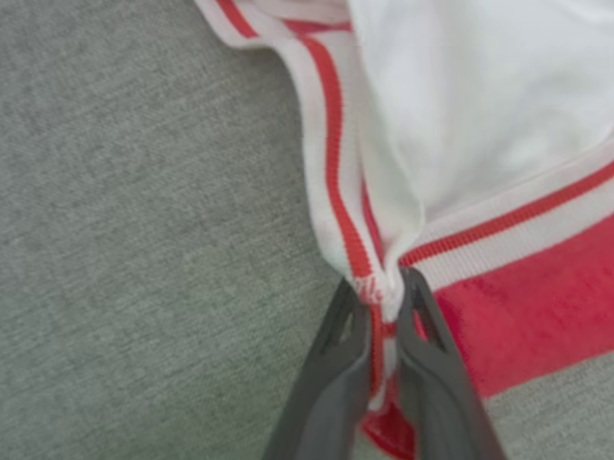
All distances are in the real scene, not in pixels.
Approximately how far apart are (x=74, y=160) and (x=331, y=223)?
64mm

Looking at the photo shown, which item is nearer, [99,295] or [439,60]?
[439,60]

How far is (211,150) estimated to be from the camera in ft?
0.373

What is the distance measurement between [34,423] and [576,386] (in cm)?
13.6

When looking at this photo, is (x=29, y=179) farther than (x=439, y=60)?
Yes

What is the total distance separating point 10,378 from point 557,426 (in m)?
0.138

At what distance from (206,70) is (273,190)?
0.032m

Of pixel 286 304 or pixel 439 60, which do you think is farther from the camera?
pixel 286 304

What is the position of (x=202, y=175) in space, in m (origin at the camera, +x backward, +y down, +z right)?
(-0.114, -0.013, -0.024)

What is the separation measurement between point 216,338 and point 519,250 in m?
0.075

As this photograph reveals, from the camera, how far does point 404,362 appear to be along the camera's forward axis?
0.252 feet

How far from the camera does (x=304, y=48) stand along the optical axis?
102 mm

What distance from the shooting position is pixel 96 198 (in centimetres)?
11.4

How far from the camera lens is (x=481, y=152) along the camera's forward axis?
0.096 meters

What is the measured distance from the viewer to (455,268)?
103mm

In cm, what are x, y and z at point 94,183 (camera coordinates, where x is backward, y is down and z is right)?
(-11.4, -1.1, -4.9)

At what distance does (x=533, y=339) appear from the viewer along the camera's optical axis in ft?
0.357

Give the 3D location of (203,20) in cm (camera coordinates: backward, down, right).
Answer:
(-11.4, -4.9, -2.4)

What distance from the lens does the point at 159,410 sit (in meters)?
0.114

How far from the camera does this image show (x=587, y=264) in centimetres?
10.7

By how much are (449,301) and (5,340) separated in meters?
0.104
